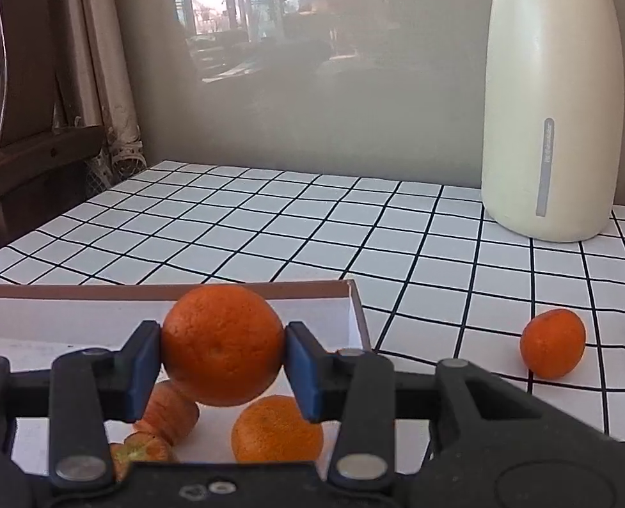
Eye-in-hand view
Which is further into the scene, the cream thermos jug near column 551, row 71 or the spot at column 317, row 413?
the cream thermos jug near column 551, row 71
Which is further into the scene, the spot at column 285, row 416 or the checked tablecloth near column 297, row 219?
the checked tablecloth near column 297, row 219
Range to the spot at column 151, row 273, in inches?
14.7in
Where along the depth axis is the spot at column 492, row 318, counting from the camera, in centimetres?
30.3cm
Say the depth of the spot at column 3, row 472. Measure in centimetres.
4.8cm
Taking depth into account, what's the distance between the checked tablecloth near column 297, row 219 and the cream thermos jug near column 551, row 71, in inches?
10.4in
